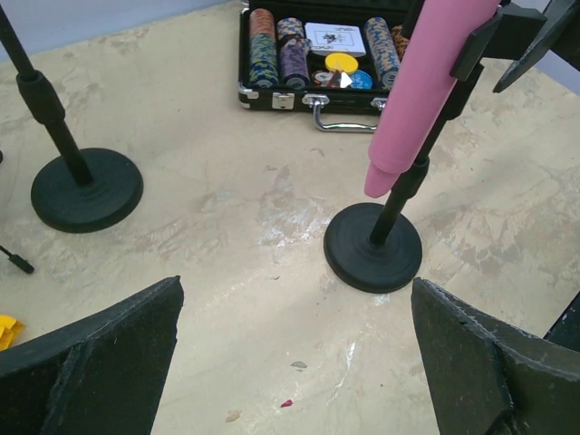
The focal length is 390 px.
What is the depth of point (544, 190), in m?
0.531
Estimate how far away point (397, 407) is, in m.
0.349
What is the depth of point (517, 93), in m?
0.651
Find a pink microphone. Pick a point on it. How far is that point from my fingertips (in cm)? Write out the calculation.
Where the fingertips would meet: pixel (296, 285), depth ≈ 14.8 cm
Pink microphone: pixel (451, 18), depth ≈ 18.2 cm
Forward = object depth - fingertip depth = 18.2 - 14.8 = 3.4 cm
Right of the fingertips ≈ 7.1 cm
Down from the fingertips ≈ -12.0 cm
Total distance = √(forward² + right² + down²) = √(3.4² + 7.1² + (-12.0)²) = 14.4 cm
